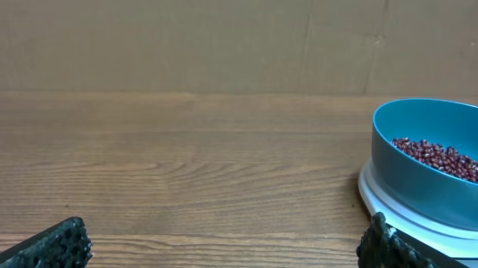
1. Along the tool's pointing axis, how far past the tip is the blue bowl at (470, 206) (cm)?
Something like 11.0 cm.
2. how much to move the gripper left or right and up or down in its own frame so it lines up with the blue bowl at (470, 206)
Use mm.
The gripper should go 194 mm right and 83 mm down.
